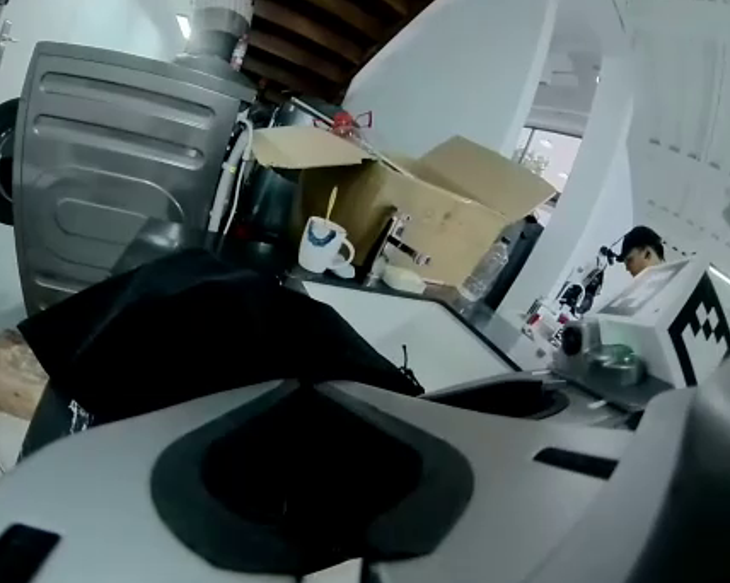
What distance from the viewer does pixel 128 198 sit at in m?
0.394

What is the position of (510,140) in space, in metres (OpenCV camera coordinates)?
(0.673, -0.631, 0.980)

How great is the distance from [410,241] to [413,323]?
241 mm

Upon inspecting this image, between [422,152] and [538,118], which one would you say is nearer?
[422,152]

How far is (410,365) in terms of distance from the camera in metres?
0.396

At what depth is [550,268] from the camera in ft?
4.999

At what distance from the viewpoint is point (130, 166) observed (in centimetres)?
36.1

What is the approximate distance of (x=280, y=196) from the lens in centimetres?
140.6

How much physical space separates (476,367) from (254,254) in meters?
0.473

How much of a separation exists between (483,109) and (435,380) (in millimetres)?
1262

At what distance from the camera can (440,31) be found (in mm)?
1163

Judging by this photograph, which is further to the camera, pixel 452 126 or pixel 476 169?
pixel 452 126

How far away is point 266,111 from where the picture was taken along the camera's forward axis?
1701 millimetres

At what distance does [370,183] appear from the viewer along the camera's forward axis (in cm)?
55.4

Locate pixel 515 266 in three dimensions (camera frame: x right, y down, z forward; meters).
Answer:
(1.092, -0.150, 1.792)

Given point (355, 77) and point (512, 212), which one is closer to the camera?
point (512, 212)

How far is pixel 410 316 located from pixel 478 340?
0.670 feet
